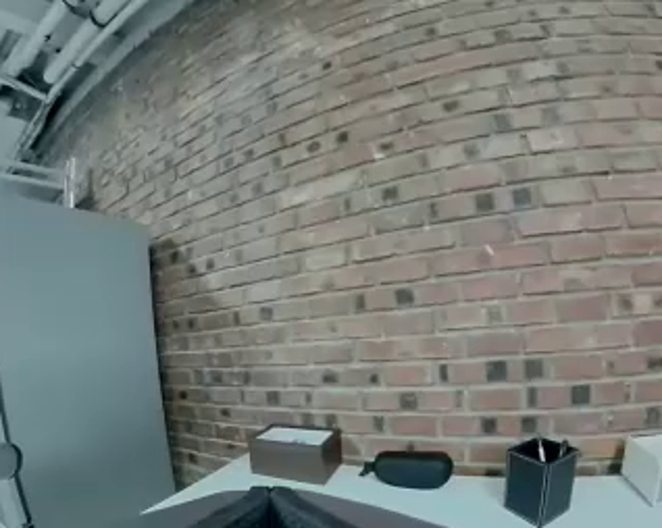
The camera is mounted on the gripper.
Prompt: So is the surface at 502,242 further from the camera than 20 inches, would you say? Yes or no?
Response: Yes.

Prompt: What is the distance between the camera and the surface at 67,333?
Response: Roughly 605 millimeters.

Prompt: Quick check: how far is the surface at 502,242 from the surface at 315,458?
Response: Roughly 608 millimeters.

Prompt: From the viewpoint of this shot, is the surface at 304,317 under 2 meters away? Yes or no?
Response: Yes.

